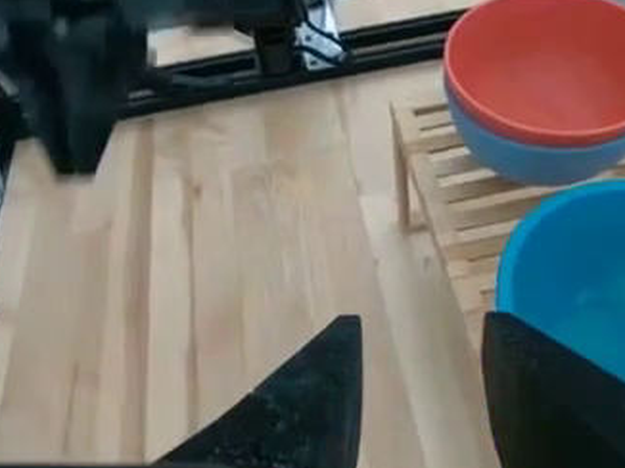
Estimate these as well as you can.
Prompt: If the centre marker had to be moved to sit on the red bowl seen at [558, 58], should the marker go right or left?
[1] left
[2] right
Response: 2

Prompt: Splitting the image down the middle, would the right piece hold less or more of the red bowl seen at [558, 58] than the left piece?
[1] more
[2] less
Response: 1

